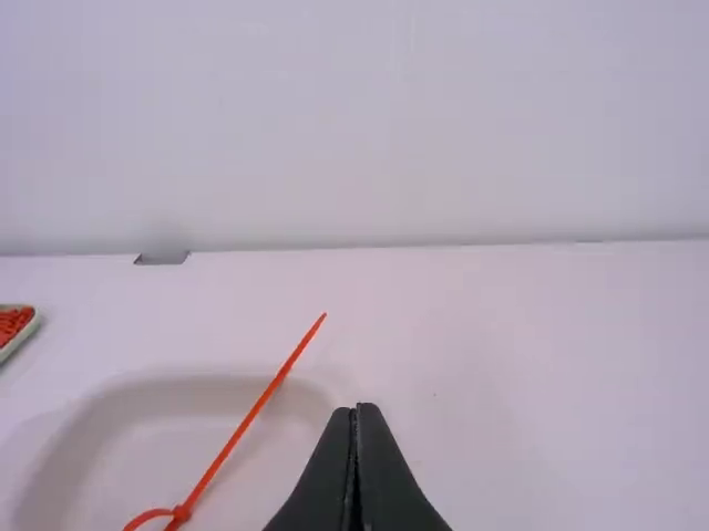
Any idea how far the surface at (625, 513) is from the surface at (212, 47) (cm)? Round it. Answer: roughly 56cm
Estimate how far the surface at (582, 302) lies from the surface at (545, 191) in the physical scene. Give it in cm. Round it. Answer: roughly 17cm
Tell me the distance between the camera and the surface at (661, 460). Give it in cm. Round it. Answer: roughly 30cm
